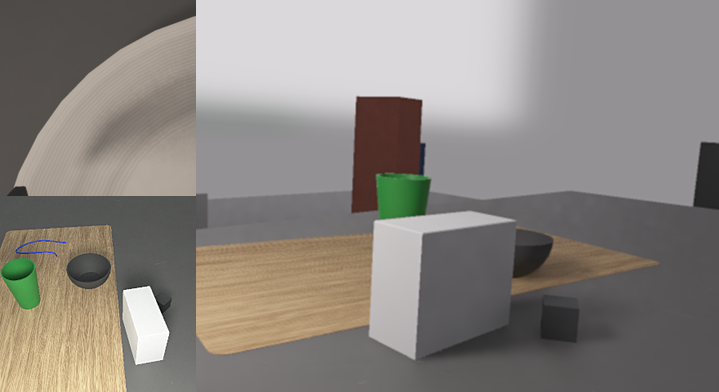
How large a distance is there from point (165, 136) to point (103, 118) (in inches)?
1.46

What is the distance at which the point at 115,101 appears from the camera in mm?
146

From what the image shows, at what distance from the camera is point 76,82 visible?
0.174m

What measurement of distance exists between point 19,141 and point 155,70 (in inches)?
4.00

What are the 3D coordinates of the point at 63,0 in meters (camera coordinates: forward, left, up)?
(0.202, 0.027, 0.076)

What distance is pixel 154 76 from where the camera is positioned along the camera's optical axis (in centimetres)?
14.5

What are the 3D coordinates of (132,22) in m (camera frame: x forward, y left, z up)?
(0.179, -0.025, 0.053)

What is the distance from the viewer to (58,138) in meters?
0.143

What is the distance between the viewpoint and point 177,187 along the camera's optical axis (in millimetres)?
131

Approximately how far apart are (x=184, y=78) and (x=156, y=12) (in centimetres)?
5.9

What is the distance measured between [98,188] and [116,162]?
18 mm

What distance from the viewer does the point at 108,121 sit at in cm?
14.5

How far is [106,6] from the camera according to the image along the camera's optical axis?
190 mm

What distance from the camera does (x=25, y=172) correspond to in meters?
0.139

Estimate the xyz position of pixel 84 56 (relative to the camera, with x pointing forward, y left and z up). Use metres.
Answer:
(0.180, 0.009, 0.029)

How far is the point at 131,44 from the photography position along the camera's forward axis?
14.8 cm
